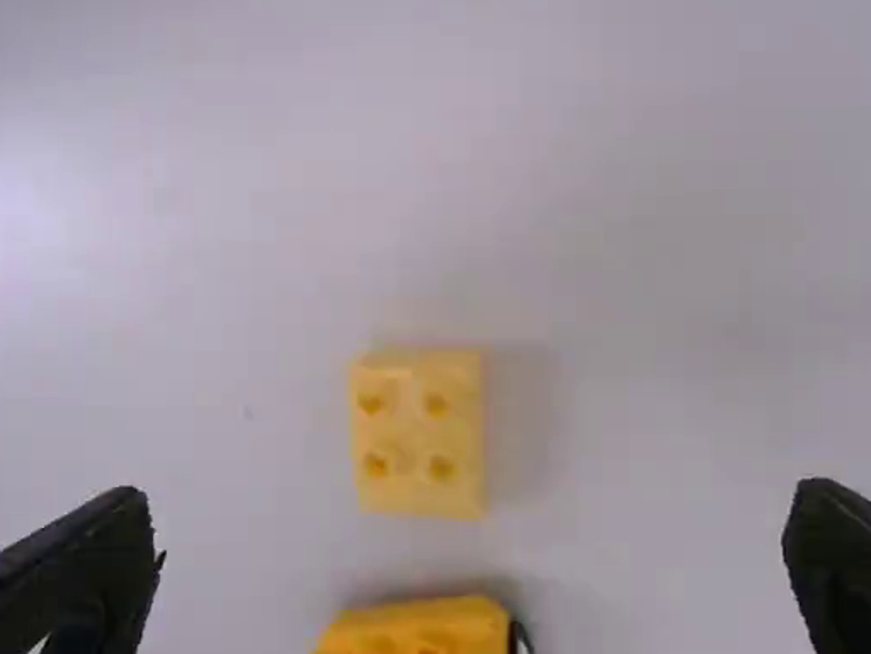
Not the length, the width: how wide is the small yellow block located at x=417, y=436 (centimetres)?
3.4

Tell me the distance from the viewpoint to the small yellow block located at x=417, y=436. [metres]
0.169

